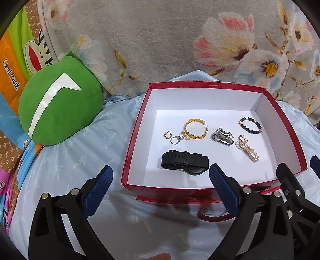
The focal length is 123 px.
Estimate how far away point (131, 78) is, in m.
0.379
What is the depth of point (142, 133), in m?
0.226
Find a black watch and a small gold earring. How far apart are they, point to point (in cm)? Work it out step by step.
Black watch: at (184, 161), depth: about 22.5 cm
Small gold earring: at (167, 135), depth: about 29.6 cm
Difference in the image plane: about 5.4 cm
Depth difference = 29.6 - 22.5 = 7.1 cm
Distance = sqrt(difference in the image plane^2 + depth difference^2) = sqrt(5.4^2 + 7.1^2) = 8.9 cm
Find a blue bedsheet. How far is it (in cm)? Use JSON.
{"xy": [79, 160], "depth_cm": 26.9}
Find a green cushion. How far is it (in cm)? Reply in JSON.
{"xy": [58, 105], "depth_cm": 28.6}
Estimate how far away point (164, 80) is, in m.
0.378
